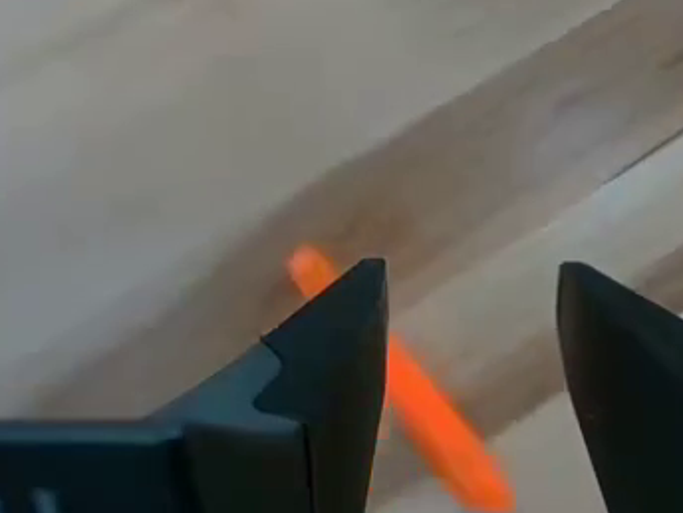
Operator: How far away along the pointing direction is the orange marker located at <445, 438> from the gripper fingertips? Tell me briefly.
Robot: Roughly 46 mm.
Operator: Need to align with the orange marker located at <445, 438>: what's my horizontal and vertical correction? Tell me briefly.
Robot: Just 5 mm to the left and 71 mm down.
